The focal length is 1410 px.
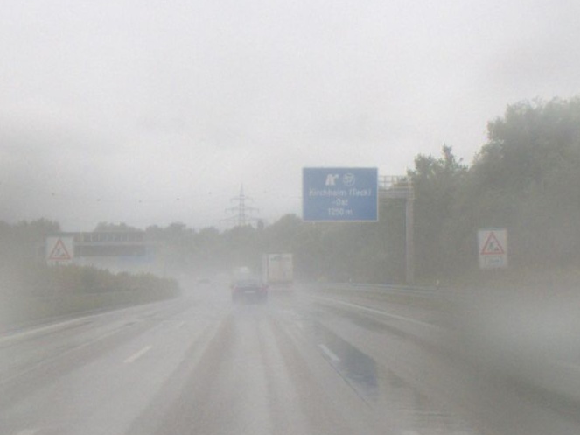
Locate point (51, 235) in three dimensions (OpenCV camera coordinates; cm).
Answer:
(-1081, 79, 6403)

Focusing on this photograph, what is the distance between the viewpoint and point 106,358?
2522 inches

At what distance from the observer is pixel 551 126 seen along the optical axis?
5964cm

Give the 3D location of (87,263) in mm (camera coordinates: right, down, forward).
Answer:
(-9188, 2008, 64245)

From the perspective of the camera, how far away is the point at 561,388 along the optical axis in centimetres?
5917

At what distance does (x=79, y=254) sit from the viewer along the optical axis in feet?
210

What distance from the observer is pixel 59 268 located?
6398cm

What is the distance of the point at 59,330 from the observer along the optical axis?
63.8 metres

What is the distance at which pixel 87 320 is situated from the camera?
6400 centimetres

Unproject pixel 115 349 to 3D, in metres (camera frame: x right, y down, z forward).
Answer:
(-7.99, 5.74, 64.20)

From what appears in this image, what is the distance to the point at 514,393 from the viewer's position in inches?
2345

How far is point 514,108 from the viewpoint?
59.9m
